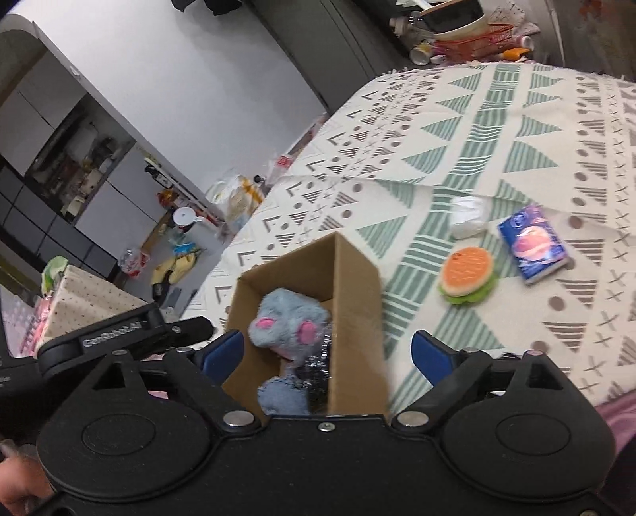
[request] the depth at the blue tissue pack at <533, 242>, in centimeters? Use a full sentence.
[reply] The blue tissue pack at <533, 242> is at a depth of 23.6 centimeters.
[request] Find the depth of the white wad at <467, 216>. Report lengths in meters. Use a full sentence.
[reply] The distance between the lens and the white wad at <467, 216> is 0.294 meters.
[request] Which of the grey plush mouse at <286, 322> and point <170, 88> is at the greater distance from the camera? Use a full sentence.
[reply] Of the grey plush mouse at <286, 322> and point <170, 88>, the camera is farther from point <170, 88>.
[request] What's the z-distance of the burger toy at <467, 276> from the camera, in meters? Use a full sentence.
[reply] The distance between the lens and the burger toy at <467, 276> is 0.255 meters.
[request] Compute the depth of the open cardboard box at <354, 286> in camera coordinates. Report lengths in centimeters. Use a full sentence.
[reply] The distance between the lens and the open cardboard box at <354, 286> is 27.0 centimeters.
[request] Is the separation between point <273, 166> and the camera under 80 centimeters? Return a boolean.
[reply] False
